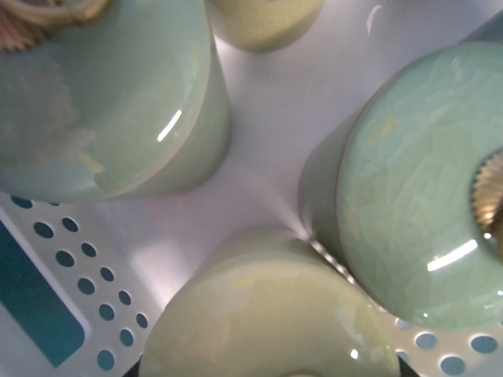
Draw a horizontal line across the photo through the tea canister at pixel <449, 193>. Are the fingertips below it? yes
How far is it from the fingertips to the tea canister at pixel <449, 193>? 79 millimetres
